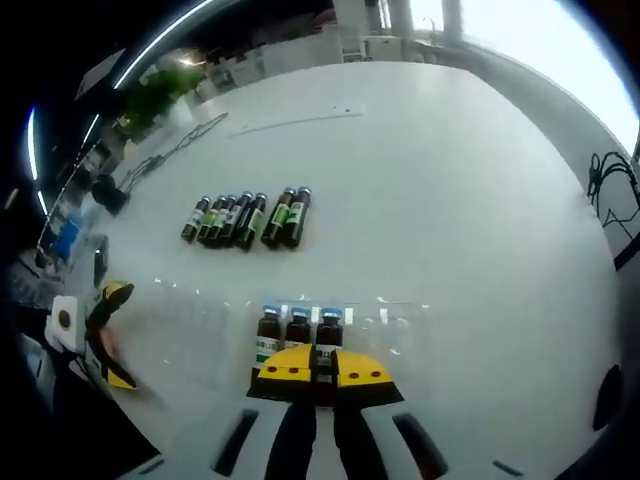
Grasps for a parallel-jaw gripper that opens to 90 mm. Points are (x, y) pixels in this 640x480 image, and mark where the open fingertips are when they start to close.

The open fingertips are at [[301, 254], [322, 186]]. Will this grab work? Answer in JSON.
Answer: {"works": false, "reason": "slips"}

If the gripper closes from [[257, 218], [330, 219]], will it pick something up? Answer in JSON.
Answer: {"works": false, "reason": "blocked"}

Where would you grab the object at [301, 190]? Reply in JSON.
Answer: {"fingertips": [[267, 215], [317, 220]]}

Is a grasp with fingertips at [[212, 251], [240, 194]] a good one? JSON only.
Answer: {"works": true}

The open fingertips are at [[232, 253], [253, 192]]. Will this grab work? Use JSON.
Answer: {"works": true}

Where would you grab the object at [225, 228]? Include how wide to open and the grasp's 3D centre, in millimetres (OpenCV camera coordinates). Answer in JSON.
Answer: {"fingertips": [[223, 250], [241, 193]], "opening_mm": 85, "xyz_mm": [-117, -32, 228]}

